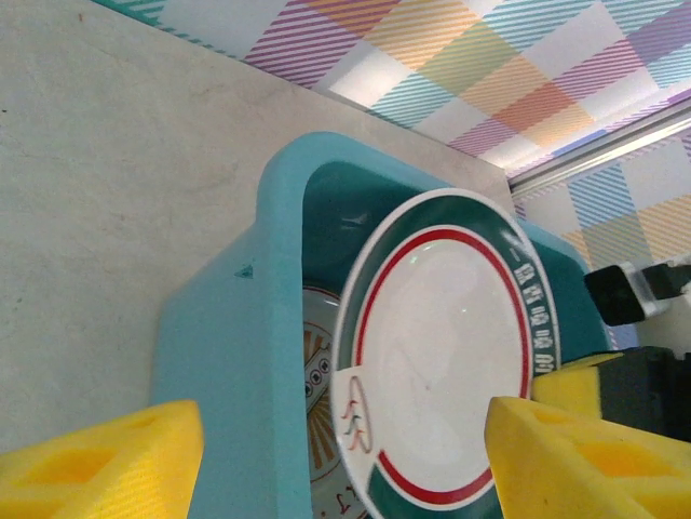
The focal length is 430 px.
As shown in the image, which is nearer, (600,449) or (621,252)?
(600,449)

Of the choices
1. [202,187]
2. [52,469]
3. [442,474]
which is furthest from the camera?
[202,187]

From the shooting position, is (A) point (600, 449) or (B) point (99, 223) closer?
(A) point (600, 449)

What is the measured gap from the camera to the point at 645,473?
0.211ft

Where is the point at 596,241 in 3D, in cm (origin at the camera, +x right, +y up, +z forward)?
(44.9, 3.4, 73.4)

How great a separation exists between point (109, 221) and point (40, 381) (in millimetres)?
109

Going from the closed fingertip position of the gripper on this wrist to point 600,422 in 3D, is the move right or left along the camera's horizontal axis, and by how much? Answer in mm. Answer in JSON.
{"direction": "right", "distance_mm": 47}

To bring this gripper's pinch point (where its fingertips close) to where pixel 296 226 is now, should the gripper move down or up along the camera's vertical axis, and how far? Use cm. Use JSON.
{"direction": "up", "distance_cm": 4.8}

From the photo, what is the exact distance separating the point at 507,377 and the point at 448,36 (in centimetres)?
36.3

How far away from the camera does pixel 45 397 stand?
23.8cm

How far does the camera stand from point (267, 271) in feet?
0.484

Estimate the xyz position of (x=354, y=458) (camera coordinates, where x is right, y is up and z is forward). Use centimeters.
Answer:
(0.6, -8.1, 17.3)

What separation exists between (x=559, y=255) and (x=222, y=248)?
0.899 ft

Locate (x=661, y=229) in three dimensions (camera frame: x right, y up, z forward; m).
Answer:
(0.512, 0.050, 0.667)

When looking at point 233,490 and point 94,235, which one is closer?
point 233,490

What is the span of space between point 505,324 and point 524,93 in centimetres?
42.9

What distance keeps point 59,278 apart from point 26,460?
0.232 metres

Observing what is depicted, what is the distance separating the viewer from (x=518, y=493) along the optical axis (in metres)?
0.078

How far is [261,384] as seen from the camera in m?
0.136

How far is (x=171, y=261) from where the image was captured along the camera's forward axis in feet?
1.023

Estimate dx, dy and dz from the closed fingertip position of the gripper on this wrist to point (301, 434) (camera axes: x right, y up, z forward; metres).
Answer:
(-0.013, -0.019, 0.040)

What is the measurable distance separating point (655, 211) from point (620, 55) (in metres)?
0.283

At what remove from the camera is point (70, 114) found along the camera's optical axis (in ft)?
0.963

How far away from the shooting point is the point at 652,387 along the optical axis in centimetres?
25.3

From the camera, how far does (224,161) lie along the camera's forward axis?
369mm

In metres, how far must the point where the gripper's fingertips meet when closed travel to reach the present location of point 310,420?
0.232

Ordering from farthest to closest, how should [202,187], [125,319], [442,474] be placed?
[202,187], [125,319], [442,474]
